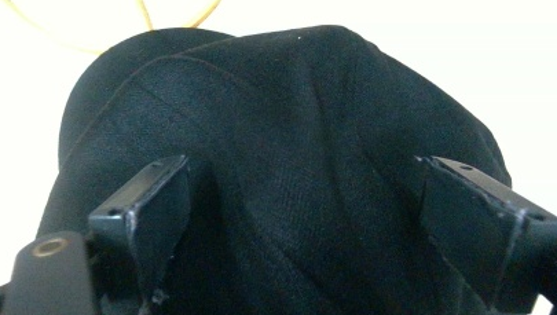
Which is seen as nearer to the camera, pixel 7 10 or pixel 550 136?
pixel 7 10

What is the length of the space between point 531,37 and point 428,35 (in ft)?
0.272

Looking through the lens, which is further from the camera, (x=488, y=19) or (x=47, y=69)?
(x=488, y=19)

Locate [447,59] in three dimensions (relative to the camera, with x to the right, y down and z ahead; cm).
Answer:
(12.3, -7.1, 21.9)

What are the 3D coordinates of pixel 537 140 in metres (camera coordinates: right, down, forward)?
(0.193, -0.012, 0.224)

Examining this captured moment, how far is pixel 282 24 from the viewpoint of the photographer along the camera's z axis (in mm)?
206

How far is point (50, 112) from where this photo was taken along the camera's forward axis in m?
0.186

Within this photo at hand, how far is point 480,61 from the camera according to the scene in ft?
0.729

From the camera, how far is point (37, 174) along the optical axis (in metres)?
0.183

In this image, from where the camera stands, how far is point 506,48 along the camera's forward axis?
0.225 m

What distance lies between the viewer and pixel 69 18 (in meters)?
0.190

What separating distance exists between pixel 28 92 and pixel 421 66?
26.5 cm

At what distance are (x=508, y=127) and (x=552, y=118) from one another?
0.037m

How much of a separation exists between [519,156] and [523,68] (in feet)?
0.218

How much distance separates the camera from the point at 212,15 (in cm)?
20.1

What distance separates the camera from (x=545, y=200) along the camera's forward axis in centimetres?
22.2

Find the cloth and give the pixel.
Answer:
[300,215]
